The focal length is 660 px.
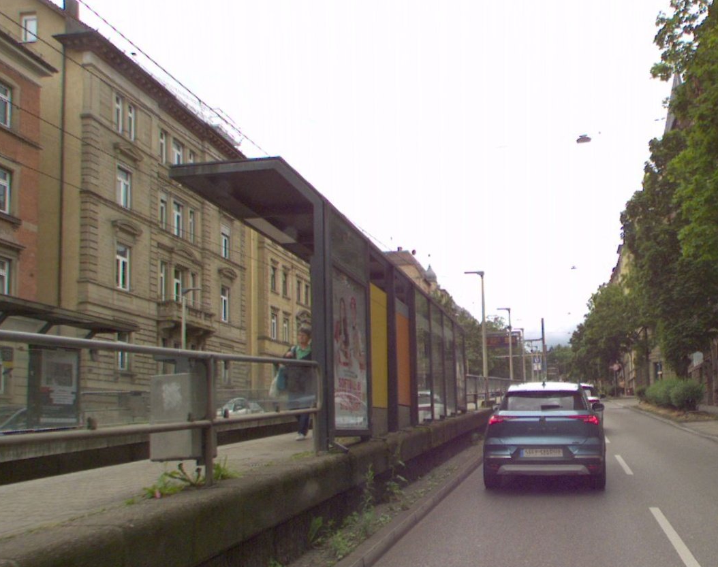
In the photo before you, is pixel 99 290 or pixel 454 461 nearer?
pixel 454 461

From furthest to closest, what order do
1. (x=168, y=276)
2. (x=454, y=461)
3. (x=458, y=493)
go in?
(x=168, y=276) → (x=454, y=461) → (x=458, y=493)

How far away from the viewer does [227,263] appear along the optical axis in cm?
4520

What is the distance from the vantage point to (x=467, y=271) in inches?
796

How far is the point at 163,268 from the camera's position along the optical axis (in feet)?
130

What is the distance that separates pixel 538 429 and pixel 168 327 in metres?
31.6

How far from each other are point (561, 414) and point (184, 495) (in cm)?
531

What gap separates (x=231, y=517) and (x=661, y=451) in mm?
11389

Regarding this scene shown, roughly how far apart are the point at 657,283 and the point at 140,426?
23.9 meters

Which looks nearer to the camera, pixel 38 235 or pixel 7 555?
pixel 7 555

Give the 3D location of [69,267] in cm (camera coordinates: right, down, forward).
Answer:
(-1223, -39, 3346)

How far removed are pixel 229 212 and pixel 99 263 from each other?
2712 centimetres

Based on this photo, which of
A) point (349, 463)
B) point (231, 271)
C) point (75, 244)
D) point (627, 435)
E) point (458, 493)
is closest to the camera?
point (349, 463)

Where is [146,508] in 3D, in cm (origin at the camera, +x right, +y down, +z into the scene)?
(-109, 120, 376)

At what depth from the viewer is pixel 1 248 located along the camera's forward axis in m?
29.1

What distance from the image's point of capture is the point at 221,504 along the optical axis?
14.0 ft

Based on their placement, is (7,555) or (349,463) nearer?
(7,555)

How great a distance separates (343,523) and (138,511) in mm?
3060

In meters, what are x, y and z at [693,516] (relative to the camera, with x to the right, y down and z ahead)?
(3.67, 2.53, 6.47)

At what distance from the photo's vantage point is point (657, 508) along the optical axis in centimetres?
701

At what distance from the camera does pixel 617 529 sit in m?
6.14

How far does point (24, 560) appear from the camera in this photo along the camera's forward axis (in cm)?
289

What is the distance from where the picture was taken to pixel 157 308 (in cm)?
3810
